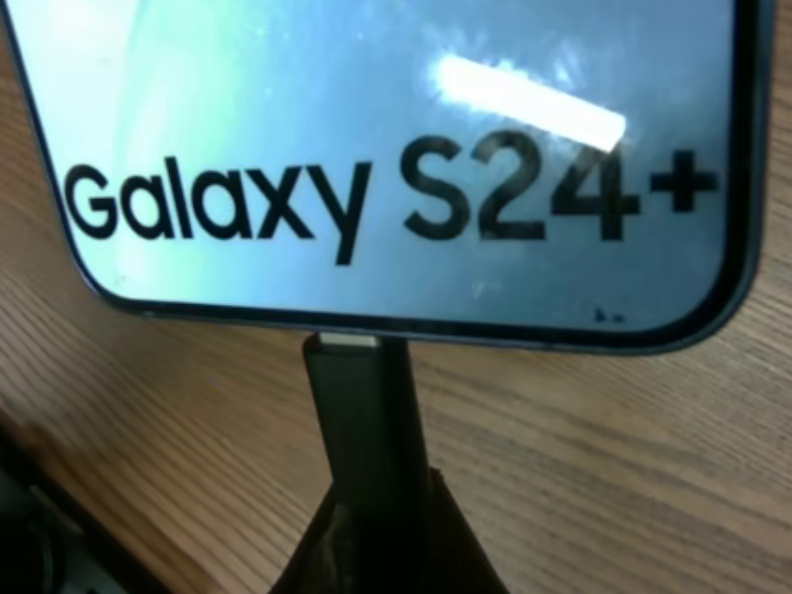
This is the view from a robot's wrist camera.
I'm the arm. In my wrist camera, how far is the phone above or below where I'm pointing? up 60 millimeters
